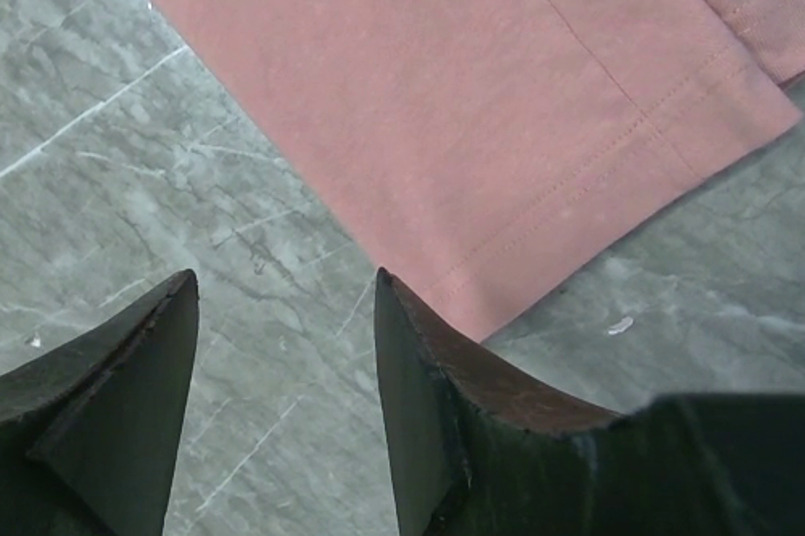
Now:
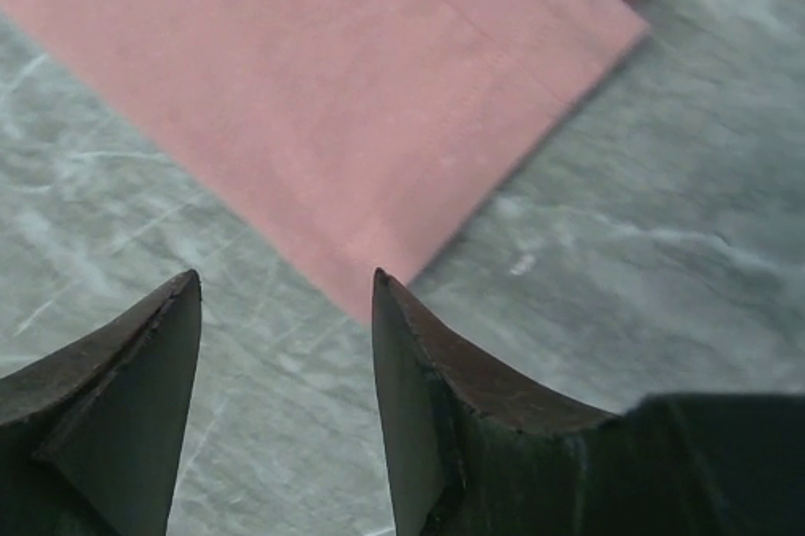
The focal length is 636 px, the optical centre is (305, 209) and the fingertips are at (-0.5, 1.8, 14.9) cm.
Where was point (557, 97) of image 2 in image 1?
[692, 169]
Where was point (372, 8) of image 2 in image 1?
[520, 55]
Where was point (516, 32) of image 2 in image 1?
[660, 101]
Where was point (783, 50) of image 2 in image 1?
out of view
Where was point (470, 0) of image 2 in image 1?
[621, 63]
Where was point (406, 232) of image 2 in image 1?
[509, 275]
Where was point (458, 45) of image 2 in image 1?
[599, 103]
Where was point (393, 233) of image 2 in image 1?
[496, 273]
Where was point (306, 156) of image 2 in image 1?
[425, 185]
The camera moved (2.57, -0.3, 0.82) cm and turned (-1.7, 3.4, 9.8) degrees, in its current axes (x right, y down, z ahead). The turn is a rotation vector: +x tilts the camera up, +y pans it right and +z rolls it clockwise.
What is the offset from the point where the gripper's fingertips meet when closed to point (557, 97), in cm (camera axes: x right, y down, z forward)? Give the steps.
In image 1: (692, 169)
Lens distortion: small
Corrected for the turn = (692, 169) rotated by (1.7, -3.4, -9.8) degrees = (630, 91)
Shift in x = 630 - 557 = 73 px
Pixels from centre = 630 - 305 = 325 px
Depth = (focal length · move right - pixels from centre · move ahead) / shift = (636 · 2.57 - 325 · 0.82) / 73 = (1634.52 - 266.5) / 73 = 1368.02 / 73 = 18.7 cm
Right of the camera = (x - centre x) · depth / focal length = (557 - 305) · 18.7 / 636 = 7.4 cm
Down from the camera = (y - centre y) · depth / focal length = (97 - 209) · 18.7 / 636 = -3.3 cm
Offset = (right, down, depth) - fingertips = (7.4, -3.3, 18.7) - (-0.5, 1.8, 14.9) = (7.9, -5.1, 3.8) cm
Is that point where the fingertips would close? no
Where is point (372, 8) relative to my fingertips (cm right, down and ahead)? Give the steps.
In image 1: (520, 55)
Lens distortion: small
Corrected for the turn = (520, 55) rotated by (1.7, -3.4, -9.8) degrees = (450, 7)
Shift in x = 450 - 372 = 78 px
Pixels from centre = 450 - 305 = 145 px
Depth = (focal length · move right - pixels from centre · move ahead) / shift = (636 · 2.57 - 145 · 0.82) / 78 = (1634.52 - 118.9) / 78 = 1515.62 / 78 = 19.4 cm
Right of the camera = (x - centre x) · depth / focal length = (372 - 305) · 19.4 / 636 = 2.0 cm
Down from the camera = (y - centre y) · depth / focal length = (8 - 209) · 19.4 / 636 = -6.1 cm
Offset = (right, down, depth) - fingertips = (2.0, -6.1, 19.4) - (-0.5, 1.8, 14.9) = (2.5, -7.9, 4.5) cm
Is that point where the fingertips would close? no
